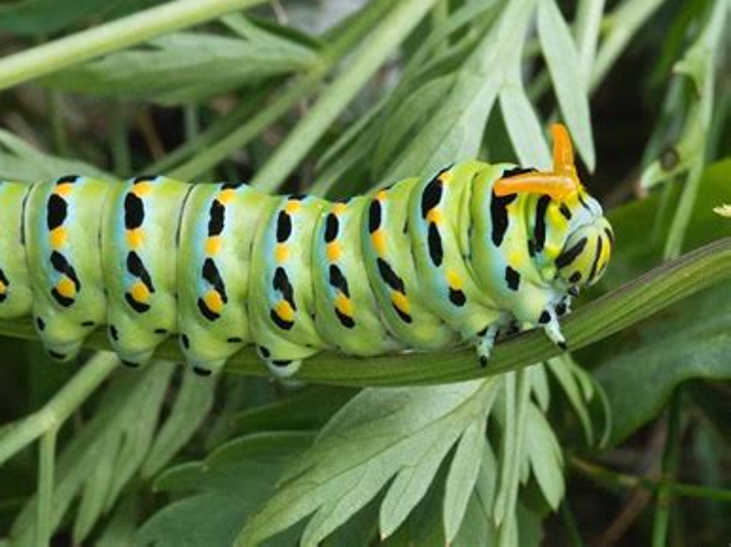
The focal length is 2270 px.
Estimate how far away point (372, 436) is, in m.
0.132
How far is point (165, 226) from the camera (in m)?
0.131
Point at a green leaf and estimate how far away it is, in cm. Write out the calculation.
Location: (186, 69)
Endpoints: (44, 82), (315, 53)
Size in the image = √((315 − 44)² + (82 − 53)²) = 273 px
True size ≈ 1.9 cm
Depth = focal length × true size ÷ size in the image = 2270 × 1.9 ÷ 273 = 15.8 cm
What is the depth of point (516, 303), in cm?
12.1
